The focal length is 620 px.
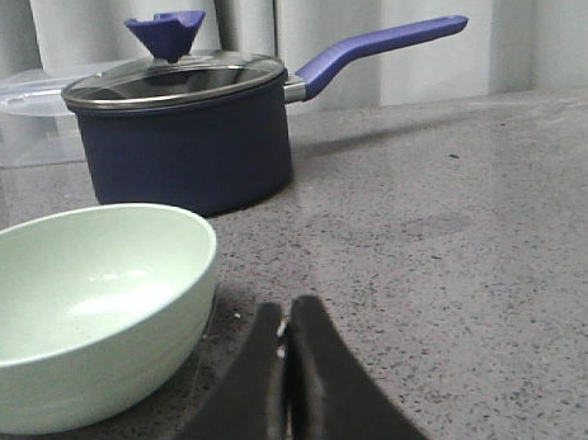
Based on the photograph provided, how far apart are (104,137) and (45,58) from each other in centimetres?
32.1

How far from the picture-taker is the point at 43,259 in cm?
32.5

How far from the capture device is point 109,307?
32.8cm

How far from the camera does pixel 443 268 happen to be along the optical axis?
1.133ft

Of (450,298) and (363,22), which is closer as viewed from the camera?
(450,298)

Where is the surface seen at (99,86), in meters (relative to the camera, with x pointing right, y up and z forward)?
(-0.141, 0.096, 0.446)

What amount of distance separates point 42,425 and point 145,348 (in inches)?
1.75

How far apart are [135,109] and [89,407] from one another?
22.8 cm

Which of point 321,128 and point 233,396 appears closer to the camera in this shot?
point 233,396

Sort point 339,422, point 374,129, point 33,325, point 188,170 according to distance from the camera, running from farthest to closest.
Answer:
point 374,129, point 188,170, point 33,325, point 339,422

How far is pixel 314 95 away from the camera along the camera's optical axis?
0.51m

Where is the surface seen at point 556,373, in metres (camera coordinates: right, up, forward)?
(0.105, -0.061, 0.258)

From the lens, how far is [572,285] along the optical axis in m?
0.32

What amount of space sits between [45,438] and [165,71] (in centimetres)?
28.4

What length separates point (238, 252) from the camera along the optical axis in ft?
1.28

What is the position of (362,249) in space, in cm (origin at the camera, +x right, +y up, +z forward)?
(4.1, -1.7, 37.4)

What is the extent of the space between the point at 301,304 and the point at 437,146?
44.8 cm

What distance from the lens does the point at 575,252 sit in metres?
0.34

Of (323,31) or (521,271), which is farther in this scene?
(323,31)

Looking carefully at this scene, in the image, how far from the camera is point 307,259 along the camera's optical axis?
0.37 meters

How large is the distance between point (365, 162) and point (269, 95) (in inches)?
4.45

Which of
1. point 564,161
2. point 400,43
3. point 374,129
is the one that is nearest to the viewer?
point 564,161

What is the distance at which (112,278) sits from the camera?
333 mm
